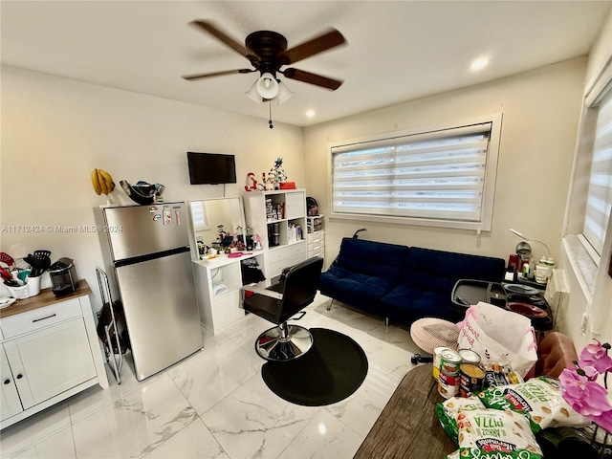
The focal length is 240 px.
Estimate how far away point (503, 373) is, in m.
0.85
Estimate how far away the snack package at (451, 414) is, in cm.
73.4
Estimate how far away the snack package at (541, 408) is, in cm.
68.7
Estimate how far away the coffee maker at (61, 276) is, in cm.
181.2
